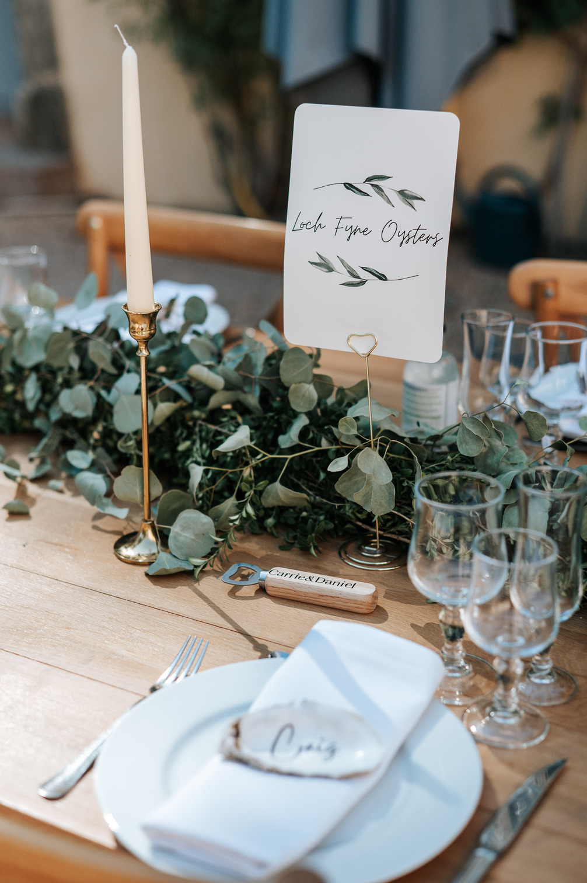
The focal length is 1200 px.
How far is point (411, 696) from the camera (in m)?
0.821
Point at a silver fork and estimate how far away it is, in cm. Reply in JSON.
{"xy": [94, 748], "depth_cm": 83.2}
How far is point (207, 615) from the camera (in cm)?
98.3
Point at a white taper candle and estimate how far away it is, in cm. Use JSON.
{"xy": [136, 191], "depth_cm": 97.0}
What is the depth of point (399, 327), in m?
1.020
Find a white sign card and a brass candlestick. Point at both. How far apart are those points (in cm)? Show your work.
White sign card: pixel (370, 228), depth: about 100.1 cm
Brass candlestick: pixel (147, 528), depth: about 106.7 cm
Gap across the image: about 32.0 cm
Depth gap = 106.7 - 100.1 = 6.6 cm
Total distance = sqrt(gap across the image^2 + depth gap^2) = sqrt(32.0^2 + 6.6^2) = 32.7 cm
